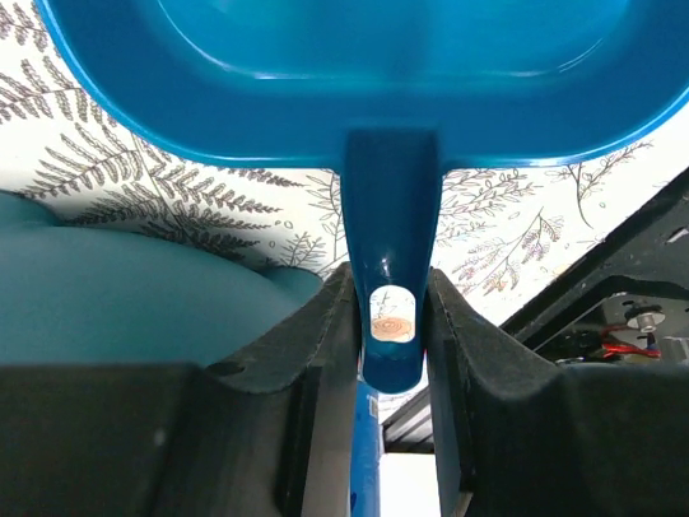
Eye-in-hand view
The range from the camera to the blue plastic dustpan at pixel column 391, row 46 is 0.110 metres.
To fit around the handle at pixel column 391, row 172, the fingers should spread 0.017 metres.
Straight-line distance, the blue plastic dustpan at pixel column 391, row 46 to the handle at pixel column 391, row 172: 0.030 metres.
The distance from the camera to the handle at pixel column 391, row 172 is 0.102 metres.
